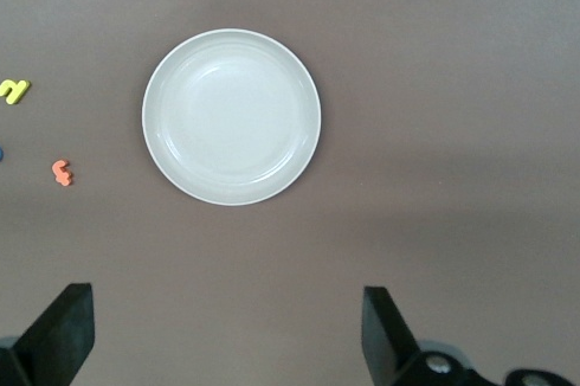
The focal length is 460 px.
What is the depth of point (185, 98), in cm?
52.5
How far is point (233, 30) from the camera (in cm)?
49.2
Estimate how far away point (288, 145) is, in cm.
53.0
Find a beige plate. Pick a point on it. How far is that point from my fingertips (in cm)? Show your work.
Where the fingertips would meet: at (232, 296), depth: about 16.4 cm
Beige plate: at (230, 115), depth: about 52.9 cm
Forward = object depth - fingertip depth = 52.9 - 16.4 = 36.5 cm
Right of the fingertips: about -2.6 cm
Down from the fingertips: about -7.6 cm
Distance = sqrt(forward^2 + right^2 + down^2) = sqrt(36.5^2 + (-2.6)^2 + (-7.6)^2) = 37.4 cm
